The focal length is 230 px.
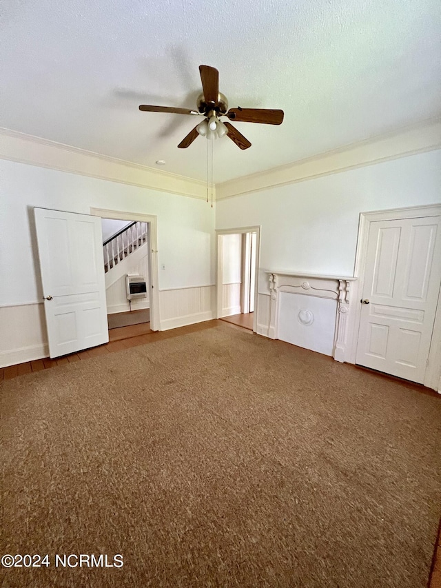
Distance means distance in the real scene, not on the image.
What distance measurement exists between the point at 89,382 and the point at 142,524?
1.84 metres

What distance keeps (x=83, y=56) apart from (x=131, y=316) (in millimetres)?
4688

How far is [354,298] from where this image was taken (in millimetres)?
3260

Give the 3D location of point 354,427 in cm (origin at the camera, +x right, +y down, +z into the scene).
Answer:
(121, 121, 210)

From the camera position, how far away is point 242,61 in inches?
69.9

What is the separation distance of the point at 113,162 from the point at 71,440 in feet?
12.4

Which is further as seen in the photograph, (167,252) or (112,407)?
(167,252)

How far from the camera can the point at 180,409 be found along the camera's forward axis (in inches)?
90.8

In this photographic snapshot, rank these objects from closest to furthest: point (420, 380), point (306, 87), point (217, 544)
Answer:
1. point (217, 544)
2. point (306, 87)
3. point (420, 380)

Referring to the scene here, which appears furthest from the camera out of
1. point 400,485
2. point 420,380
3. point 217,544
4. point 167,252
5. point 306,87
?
point 167,252

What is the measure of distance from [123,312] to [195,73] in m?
5.23

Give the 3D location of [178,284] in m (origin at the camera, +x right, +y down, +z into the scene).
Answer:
(-0.87, -0.20, 4.84)

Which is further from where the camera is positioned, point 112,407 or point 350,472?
point 112,407

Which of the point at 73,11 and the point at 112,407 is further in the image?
the point at 112,407

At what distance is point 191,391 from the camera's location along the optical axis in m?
2.62

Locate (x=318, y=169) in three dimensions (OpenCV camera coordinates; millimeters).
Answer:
(1449, -1843, 3455)

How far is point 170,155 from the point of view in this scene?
11.4 feet

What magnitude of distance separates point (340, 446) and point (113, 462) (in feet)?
5.83

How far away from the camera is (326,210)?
3439 mm

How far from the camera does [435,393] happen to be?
8.70 ft

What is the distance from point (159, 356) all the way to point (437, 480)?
10.1 feet

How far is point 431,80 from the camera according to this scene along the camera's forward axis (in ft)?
6.37

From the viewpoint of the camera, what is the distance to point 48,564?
1157mm
